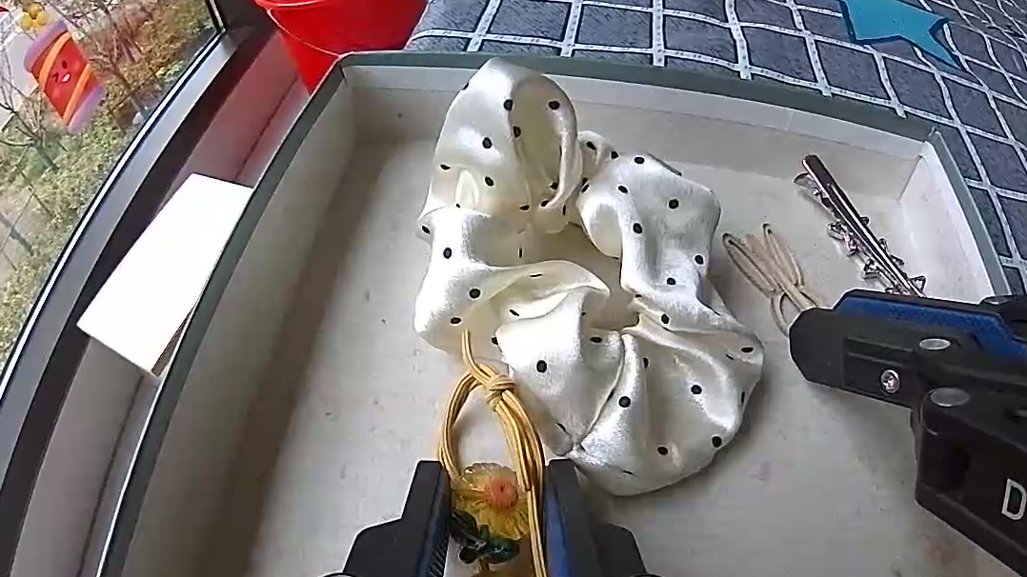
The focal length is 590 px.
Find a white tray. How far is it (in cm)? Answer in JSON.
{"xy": [302, 392], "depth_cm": 14.8}
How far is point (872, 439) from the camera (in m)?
0.13
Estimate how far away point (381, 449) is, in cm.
13.9
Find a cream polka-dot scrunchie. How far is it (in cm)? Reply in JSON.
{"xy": [641, 397], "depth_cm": 12.1}
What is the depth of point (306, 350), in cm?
15.4
